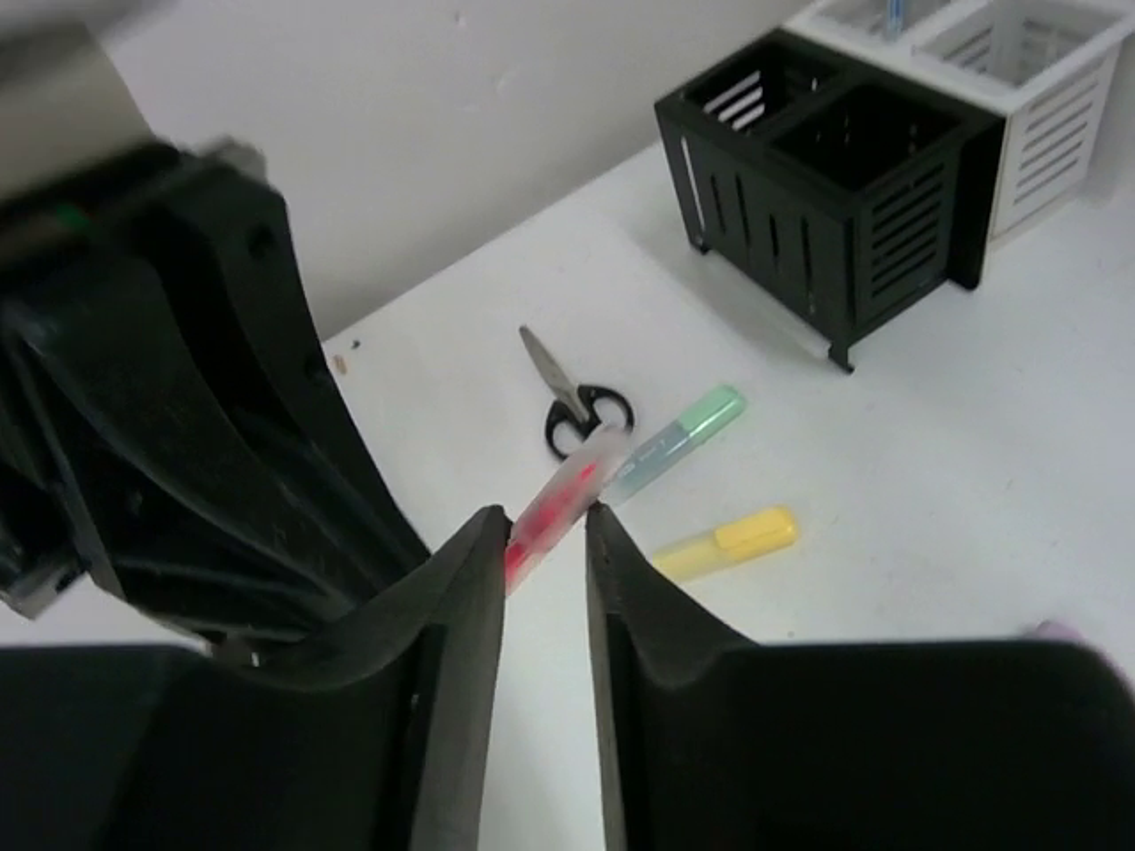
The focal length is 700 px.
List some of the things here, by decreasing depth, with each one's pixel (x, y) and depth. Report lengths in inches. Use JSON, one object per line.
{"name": "black scissors", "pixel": [573, 406], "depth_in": 20.1}
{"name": "green marker", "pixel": [704, 419], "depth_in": 18.0}
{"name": "white pen holder", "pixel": [1045, 66], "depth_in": 16.9}
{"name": "yellow marker", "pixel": [768, 530], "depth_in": 15.7}

